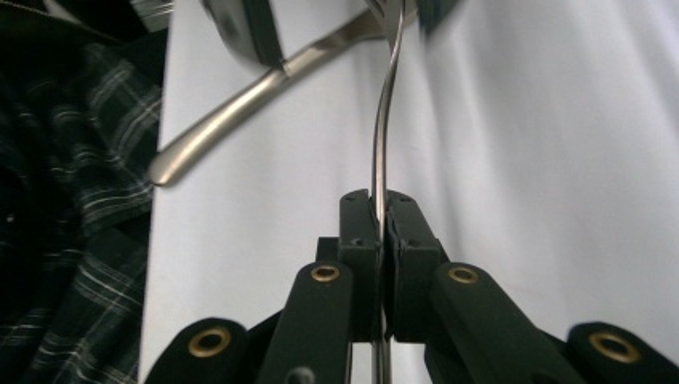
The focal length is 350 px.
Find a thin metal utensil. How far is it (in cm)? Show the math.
Location: (183, 152)
Opposite edges: (150, 175), (375, 19)
Size in the image = sqrt((375 - 150)^2 + (175 - 19)^2) = 274 px
Physical size ≈ 13.5 cm
Depth = focal length * physical size / size in the image = 350 * 13.5 / 274 = 17.2 cm
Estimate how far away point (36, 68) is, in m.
0.304
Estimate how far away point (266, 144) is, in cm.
16.7
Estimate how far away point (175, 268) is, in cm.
15.7
